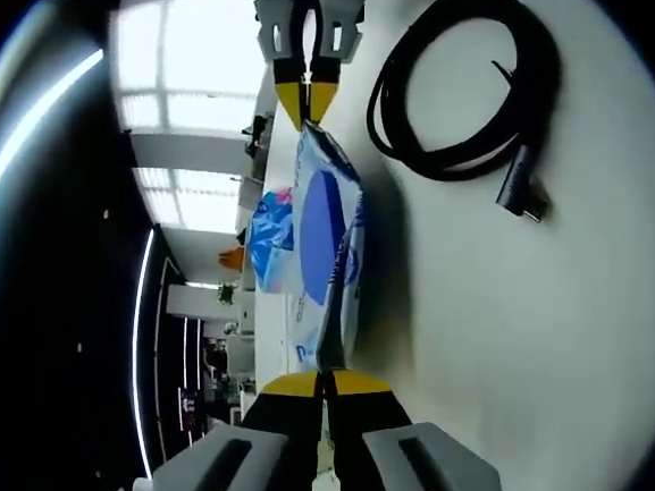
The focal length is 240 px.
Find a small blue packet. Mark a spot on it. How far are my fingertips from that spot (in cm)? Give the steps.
Where the fingertips would meet: pixel (326, 348), depth ≈ 12.4 cm
Small blue packet: pixel (269, 239), depth ≈ 29.7 cm
Forward = object depth − fingertip depth = 29.7 − 12.4 = 17.3 cm
Right of the fingertips ≈ -7.5 cm
Down from the fingertips ≈ -7.1 cm
Straight-line distance = √(forward² + right² + down²) = √(17.3² + (-7.5)² + (-7.1)²) = 20.1 cm
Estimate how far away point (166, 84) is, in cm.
156.4
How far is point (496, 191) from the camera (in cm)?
7.9
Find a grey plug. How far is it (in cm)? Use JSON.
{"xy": [519, 193], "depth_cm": 6.0}
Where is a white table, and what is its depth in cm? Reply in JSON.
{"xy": [505, 344], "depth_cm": 6.9}
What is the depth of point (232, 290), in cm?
340.6
